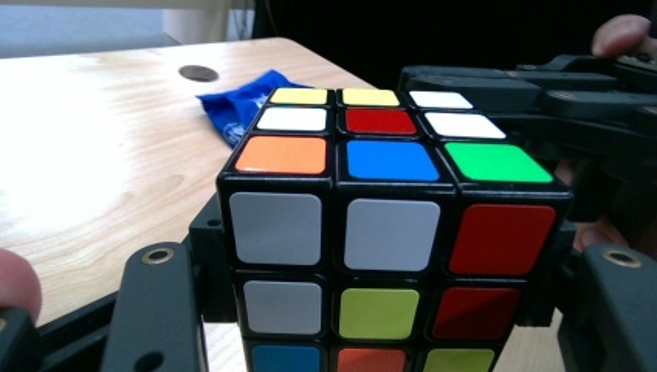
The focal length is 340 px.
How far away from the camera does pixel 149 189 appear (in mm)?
266

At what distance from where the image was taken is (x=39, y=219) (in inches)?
8.72

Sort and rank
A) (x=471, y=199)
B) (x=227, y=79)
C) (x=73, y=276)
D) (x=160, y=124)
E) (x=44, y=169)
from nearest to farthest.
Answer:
(x=471, y=199), (x=73, y=276), (x=44, y=169), (x=160, y=124), (x=227, y=79)

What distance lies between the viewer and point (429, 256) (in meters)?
0.07

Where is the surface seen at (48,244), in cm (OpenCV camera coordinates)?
(-17.6, 3.7, 21.0)

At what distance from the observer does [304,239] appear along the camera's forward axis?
0.07 meters

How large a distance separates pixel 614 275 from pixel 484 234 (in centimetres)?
2.5

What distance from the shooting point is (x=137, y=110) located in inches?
13.45

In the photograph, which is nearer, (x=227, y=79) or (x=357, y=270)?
(x=357, y=270)

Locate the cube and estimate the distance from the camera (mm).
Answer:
(380, 225), 64 mm

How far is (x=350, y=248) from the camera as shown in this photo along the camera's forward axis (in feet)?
0.22

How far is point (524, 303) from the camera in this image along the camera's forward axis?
72 mm

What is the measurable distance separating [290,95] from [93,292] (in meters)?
0.18

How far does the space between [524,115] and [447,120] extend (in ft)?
0.12

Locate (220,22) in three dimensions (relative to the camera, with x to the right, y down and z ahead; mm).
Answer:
(-563, -858, 1756)

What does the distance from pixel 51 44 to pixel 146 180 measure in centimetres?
189.0

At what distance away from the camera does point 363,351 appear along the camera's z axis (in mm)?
80

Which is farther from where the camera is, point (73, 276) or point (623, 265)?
point (73, 276)
